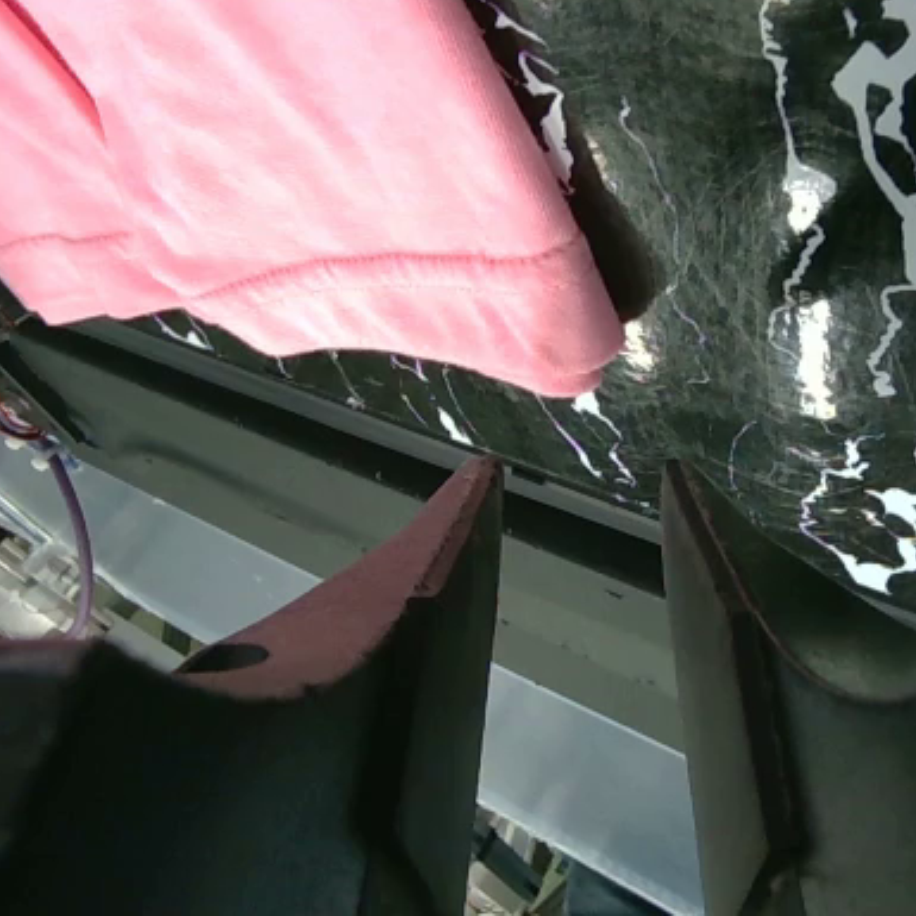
can u tell if the pink cloth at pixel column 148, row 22 is left or right of gripper
Use a full sentence. -> Aligning the TCP with the pink cloth requires a shift to the left.
How much more forward travel do the fingers need to be level with the pink cloth? Give it in mm. Use a full sentence. -> The remaining forward travel before the fingers are even with the pink cloth is 60 mm.
